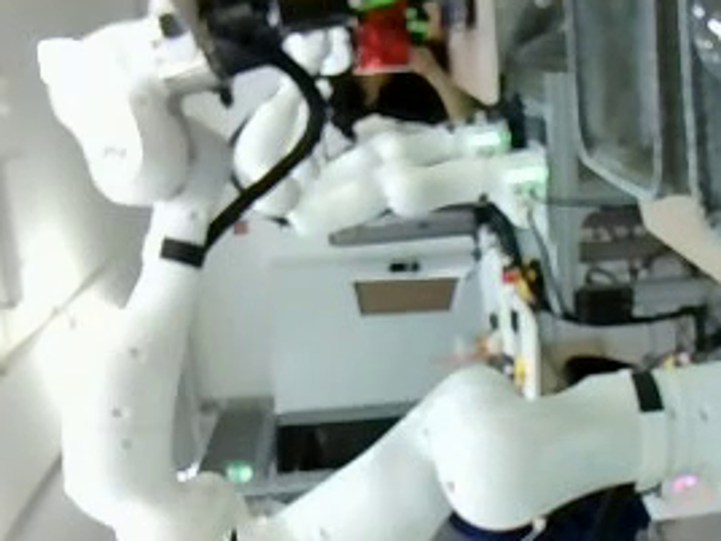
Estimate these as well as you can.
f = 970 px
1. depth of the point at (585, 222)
2.30 m, roughly.
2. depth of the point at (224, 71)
0.89 m, roughly.
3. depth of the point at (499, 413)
0.87 m, roughly.
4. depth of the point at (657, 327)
2.56 m, roughly.
